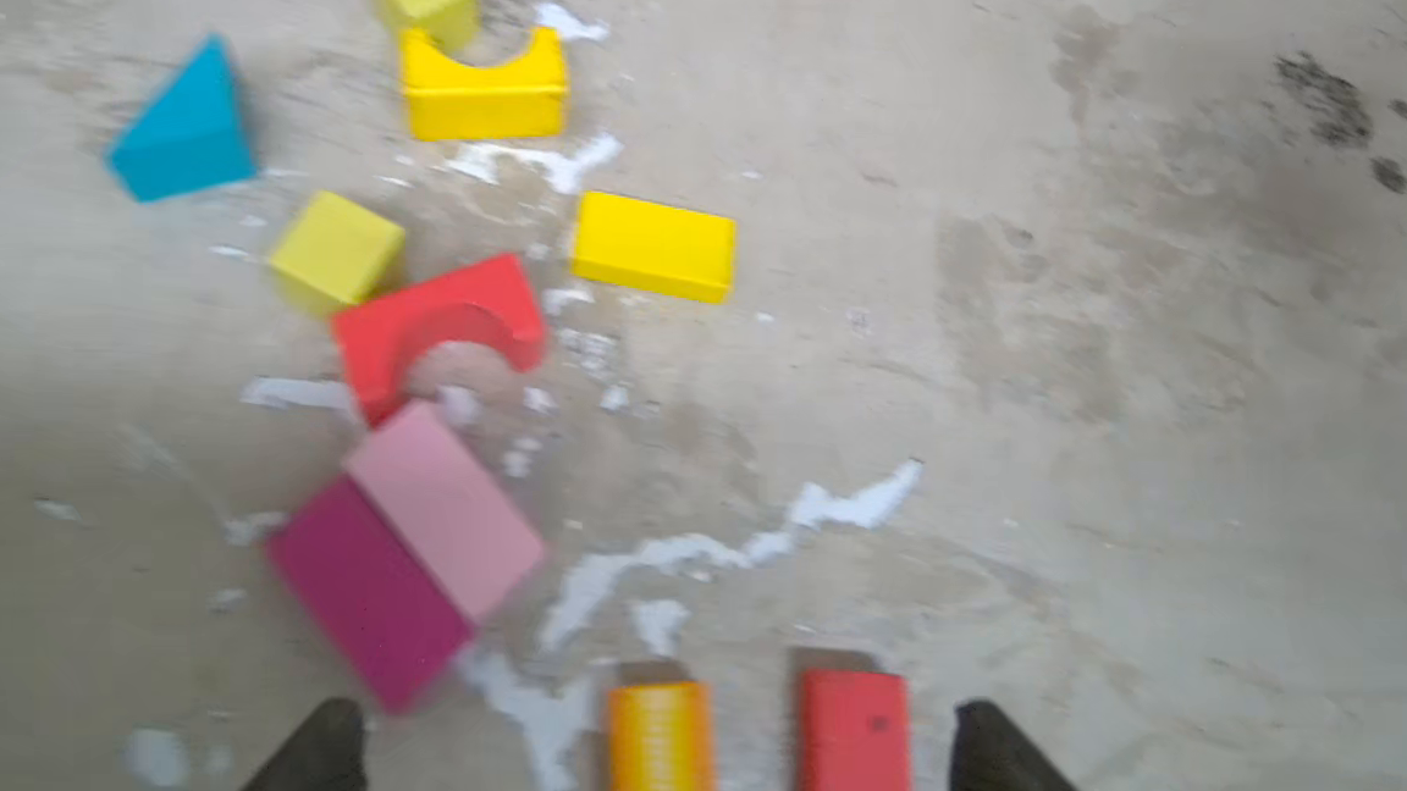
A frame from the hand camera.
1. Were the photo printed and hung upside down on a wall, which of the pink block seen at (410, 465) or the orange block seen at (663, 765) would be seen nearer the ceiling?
the orange block
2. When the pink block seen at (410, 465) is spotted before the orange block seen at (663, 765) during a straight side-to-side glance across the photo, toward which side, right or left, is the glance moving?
right
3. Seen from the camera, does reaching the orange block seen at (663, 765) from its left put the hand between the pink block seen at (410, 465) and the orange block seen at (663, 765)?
yes
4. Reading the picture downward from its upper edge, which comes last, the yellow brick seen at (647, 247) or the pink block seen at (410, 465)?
the pink block
